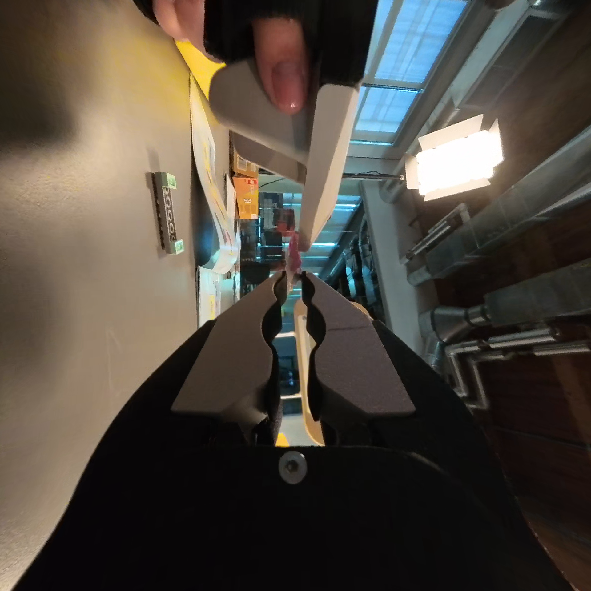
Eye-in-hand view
In terms of distance to the camera, between pixel (383,182) and pixel (220,391) the larger belongs to pixel (383,182).
Pixel (34,116) is at a depth of 7 centimetres.
From the lens, pixel (352,84) is about 9 centimetres away.
Pixel (484,267) has a depth from the camera of 293 centimetres.
From where the picture was taken, pixel (482,350) is about 237 centimetres away.
